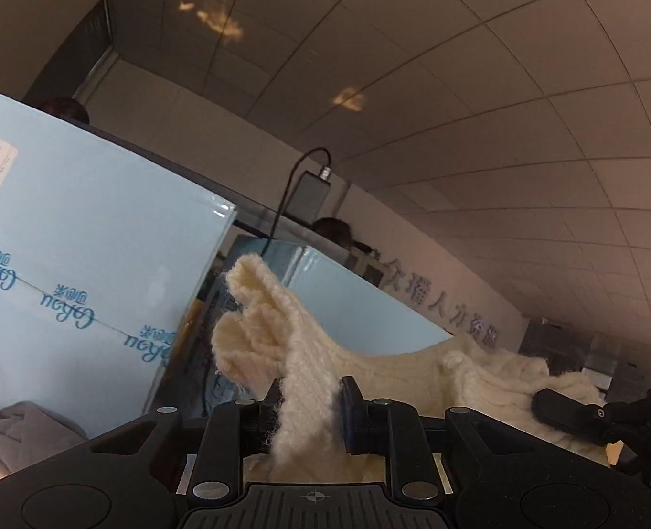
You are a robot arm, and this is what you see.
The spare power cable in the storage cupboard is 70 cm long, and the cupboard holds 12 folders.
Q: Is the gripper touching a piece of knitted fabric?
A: Yes, it is.
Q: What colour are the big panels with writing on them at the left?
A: The panels are light blue.
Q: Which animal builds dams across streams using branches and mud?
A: The beaver
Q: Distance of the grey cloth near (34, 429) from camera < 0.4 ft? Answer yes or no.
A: no
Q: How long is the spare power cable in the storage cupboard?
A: 70 cm
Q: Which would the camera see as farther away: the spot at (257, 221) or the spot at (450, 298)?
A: the spot at (450, 298)
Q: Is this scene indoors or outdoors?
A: Indoors, in a large room
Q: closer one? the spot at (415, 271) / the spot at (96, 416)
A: the spot at (96, 416)
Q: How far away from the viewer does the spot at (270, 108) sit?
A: about 11.1 ft
